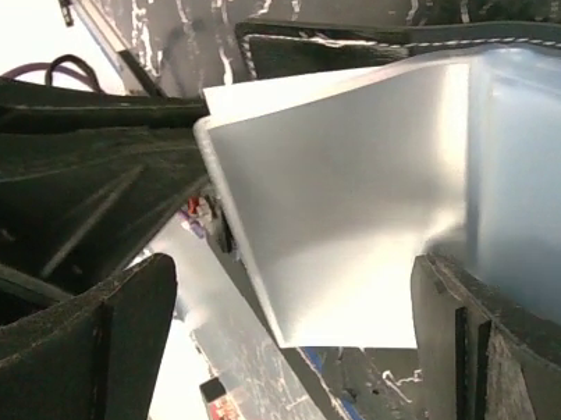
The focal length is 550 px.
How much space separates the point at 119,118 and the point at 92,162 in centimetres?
2.1

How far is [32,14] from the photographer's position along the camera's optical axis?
24.57 inches

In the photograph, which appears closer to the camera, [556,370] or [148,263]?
[556,370]

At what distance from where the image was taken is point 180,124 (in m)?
0.189

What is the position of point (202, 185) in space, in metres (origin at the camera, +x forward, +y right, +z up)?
(0.198, -0.027, 0.009)

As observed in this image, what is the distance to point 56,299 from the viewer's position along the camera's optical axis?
0.621 ft

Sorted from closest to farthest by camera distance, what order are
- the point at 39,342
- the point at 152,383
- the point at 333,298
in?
the point at 39,342 → the point at 152,383 → the point at 333,298

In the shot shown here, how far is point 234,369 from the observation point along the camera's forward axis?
24.63 inches

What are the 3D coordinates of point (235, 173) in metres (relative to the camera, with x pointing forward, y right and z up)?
(0.143, -0.011, 0.010)

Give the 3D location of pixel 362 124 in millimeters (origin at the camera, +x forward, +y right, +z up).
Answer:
(128, 19, 20)

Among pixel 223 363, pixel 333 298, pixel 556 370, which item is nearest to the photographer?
pixel 556 370

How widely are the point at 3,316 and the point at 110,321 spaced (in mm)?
98

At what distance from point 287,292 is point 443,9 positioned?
90 mm

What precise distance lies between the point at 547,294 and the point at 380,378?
0.507ft

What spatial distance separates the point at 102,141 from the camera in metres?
0.172

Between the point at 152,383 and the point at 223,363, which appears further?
the point at 223,363

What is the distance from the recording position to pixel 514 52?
105 millimetres

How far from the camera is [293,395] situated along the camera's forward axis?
42.1 centimetres

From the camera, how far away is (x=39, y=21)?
2.078ft

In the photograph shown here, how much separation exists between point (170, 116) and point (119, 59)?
1.042 feet

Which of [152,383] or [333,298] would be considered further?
[333,298]

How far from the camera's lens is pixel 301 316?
170 mm

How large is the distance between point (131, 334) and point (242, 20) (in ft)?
0.525
